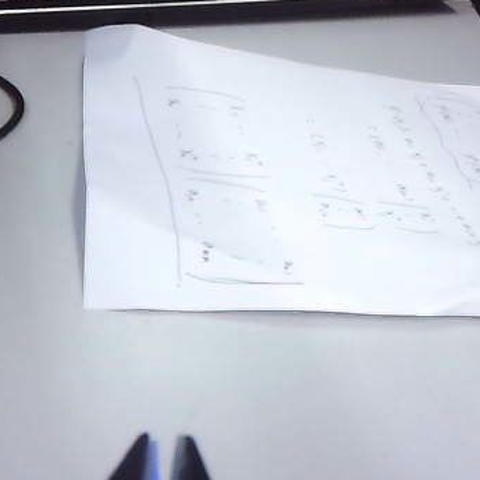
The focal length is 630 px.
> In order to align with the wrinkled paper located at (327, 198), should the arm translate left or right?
right
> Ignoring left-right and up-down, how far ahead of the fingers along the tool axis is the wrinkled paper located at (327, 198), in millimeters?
220 millimeters
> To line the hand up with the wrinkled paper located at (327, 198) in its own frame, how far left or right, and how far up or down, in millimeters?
right 59 millimeters, down 82 millimeters
